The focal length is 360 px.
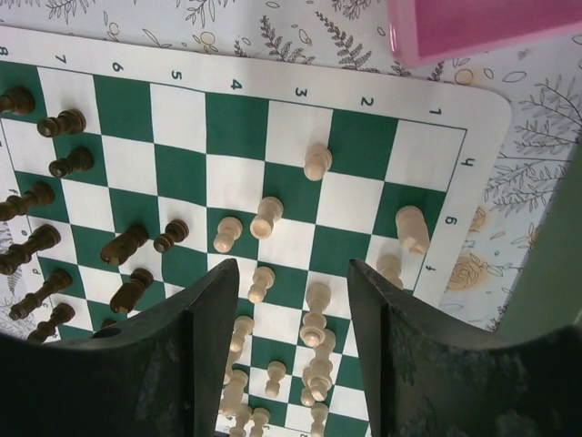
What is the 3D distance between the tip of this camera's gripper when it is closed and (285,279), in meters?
0.114

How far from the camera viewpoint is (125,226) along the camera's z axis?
0.263 metres

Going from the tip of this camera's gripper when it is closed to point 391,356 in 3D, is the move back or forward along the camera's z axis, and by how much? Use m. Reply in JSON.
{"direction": "back", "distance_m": 0.064}

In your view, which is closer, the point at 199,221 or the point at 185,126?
the point at 185,126

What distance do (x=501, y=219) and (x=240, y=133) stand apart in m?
0.168

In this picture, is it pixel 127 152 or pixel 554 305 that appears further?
pixel 127 152

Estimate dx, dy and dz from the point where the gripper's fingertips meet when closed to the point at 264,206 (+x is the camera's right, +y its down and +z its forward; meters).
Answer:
(-0.017, -0.029, 0.071)

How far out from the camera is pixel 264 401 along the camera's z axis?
12.89 inches

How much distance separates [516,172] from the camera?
0.661ft

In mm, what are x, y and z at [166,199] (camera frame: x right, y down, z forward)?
(-89, -16, 246)

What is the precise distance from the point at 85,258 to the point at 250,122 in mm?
182

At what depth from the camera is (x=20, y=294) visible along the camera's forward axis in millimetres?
318

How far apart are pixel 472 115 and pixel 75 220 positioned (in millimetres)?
280

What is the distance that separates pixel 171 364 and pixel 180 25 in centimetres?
18.8

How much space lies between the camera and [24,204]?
0.783 ft

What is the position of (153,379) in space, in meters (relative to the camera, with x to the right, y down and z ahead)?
(-0.026, 0.029, 0.064)

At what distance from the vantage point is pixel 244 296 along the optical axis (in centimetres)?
27.4

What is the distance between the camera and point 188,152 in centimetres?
22.7

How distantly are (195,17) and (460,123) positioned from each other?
15.6 centimetres

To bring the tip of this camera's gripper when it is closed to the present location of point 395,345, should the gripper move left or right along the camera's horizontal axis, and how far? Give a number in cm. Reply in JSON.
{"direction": "right", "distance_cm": 2.5}

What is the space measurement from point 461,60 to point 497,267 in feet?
0.430

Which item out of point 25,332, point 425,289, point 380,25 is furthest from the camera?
point 25,332

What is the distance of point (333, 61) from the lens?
0.628ft

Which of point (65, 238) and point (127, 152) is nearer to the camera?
point (127, 152)

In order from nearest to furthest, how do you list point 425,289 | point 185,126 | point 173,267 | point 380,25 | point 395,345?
1. point 395,345
2. point 380,25
3. point 185,126
4. point 425,289
5. point 173,267

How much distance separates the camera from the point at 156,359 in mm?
66

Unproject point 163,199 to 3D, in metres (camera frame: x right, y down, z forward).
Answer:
(-0.091, -0.016, 0.247)
